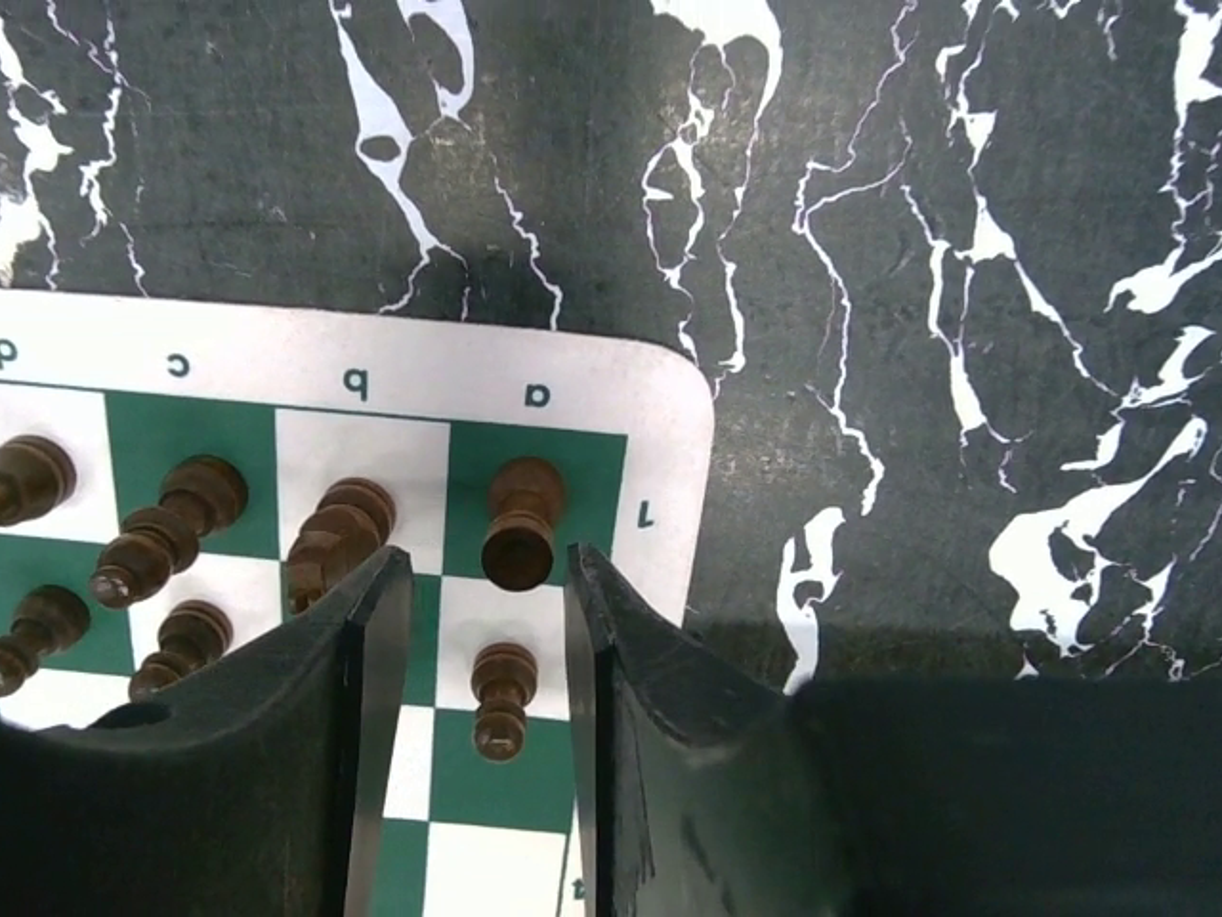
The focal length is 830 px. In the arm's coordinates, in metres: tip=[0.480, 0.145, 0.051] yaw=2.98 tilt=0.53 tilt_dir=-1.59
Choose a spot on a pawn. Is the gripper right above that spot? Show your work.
Pawn: pixel (499, 694)
Going straight down, the gripper lands at: (486, 549)
Gap right in the image: about 0.000 m
Gap up in the image: about -0.044 m
Image right, in the arm's axes = (cos(yaw), sin(yaw)) = (cos(2.98), sin(2.98)) = (-0.987, 0.161)
Image up, in the arm's axes = (-sin(yaw), cos(yaw)) = (-0.161, -0.987)
Move = gap right * image right + gap up * image up = 0.000 * (-0.987, 0.161) + (-0.044) * (-0.161, -0.987) = (0.007, 0.043) m
New position = tip + move = (0.480, 0.145) + (0.007, 0.043) = (0.487, 0.188) m
Length of the move = sqrt(0.007^2 + 0.043^2) = 0.044 m
Lined up (within 0.02 m)? 0.044 >= 0.02, so no
